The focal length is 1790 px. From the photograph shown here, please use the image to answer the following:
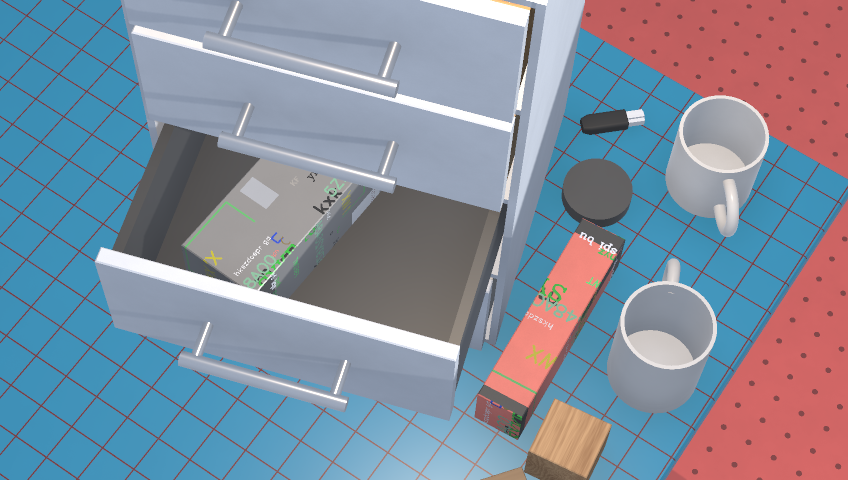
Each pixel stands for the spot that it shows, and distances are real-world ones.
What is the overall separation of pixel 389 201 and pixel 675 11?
1382 millimetres

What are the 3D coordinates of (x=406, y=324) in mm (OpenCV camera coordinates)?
(-13, 62, 1325)

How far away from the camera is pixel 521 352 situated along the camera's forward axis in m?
1.40

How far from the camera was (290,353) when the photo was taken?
126.6 centimetres

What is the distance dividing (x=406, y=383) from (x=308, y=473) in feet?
0.62

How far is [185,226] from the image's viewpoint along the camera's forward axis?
1357 mm

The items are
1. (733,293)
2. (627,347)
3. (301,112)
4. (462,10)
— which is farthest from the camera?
(733,293)

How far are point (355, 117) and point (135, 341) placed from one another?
0.37 metres

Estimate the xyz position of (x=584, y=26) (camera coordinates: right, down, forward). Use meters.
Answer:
(0.236, -0.314, 2.641)

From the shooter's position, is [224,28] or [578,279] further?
[578,279]

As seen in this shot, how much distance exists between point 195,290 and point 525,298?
35.5 centimetres

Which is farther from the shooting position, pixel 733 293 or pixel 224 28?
pixel 733 293

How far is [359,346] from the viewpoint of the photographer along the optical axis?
1.22 meters

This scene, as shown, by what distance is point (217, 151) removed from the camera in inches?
54.63

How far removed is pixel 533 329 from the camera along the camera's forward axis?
1.41 meters

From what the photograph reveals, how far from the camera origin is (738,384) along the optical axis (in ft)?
7.83

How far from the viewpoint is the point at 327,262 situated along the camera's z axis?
1346mm
